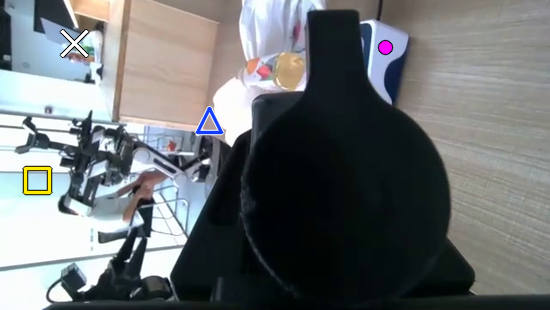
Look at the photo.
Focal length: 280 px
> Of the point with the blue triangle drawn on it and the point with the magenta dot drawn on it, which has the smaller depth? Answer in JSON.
{"result": "point with the magenta dot drawn on it"}
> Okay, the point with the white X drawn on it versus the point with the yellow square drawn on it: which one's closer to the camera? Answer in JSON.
{"result": "point with the white X drawn on it"}
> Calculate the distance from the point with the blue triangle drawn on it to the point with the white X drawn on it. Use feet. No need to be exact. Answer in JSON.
{"result_ft": 6}
